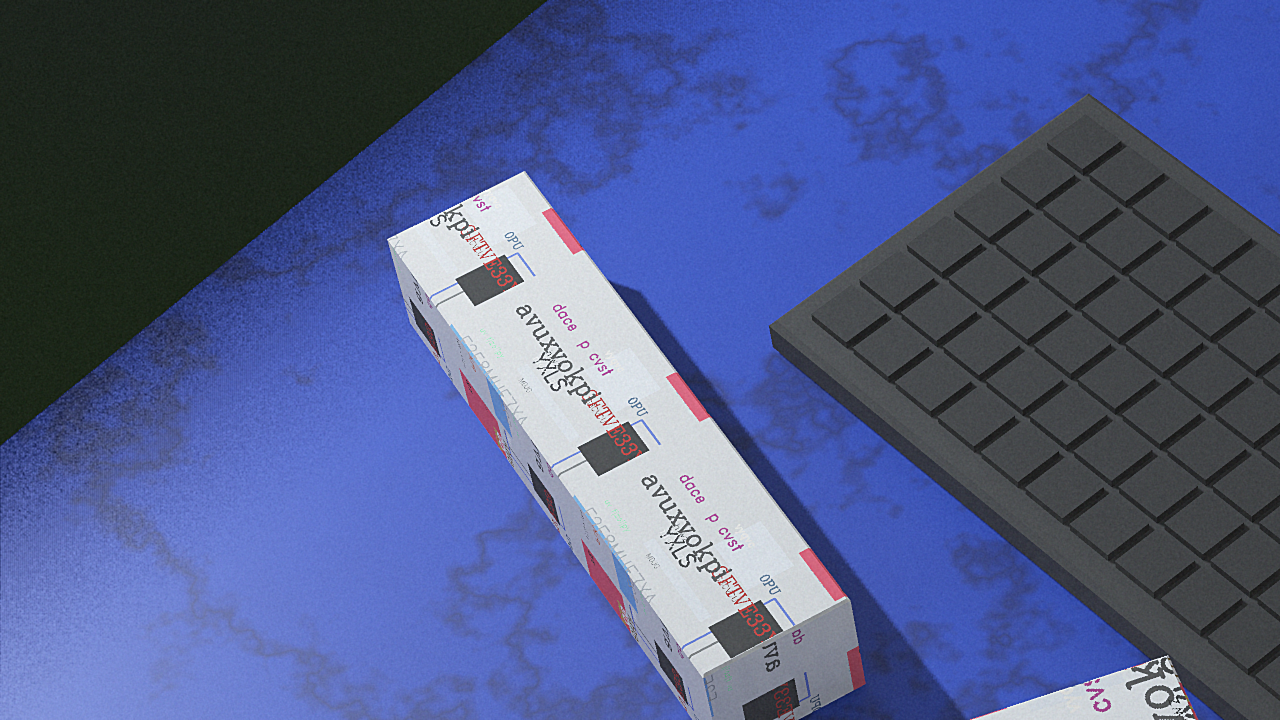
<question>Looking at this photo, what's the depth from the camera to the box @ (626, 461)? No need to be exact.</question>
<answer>1.4 m</answer>
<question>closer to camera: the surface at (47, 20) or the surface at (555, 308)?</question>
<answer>the surface at (555, 308)</answer>
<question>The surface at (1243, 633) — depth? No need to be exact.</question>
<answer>1.4 m</answer>
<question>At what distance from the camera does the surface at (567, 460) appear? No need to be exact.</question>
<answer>1.4 m</answer>
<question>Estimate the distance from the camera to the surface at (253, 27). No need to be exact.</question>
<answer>2.1 m</answer>
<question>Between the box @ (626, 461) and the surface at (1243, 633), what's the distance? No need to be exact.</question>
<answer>0.2 m</answer>
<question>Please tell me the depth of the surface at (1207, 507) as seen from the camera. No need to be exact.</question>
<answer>1.4 m</answer>
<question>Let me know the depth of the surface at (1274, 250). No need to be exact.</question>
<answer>1.5 m</answer>
